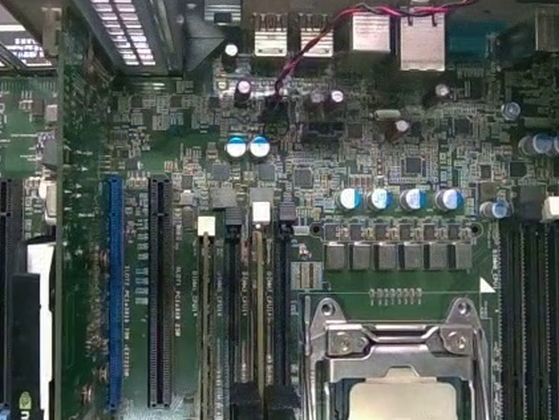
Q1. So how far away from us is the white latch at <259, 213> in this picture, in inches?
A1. Approximately 7.8 in

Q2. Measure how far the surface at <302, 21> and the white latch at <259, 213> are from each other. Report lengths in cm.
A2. Approximately 7.5 cm

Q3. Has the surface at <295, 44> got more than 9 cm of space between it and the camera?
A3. Yes

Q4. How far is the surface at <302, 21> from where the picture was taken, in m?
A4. Approximately 0.203 m

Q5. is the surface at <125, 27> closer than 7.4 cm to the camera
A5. No

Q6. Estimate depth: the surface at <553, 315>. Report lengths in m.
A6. Approximately 0.228 m

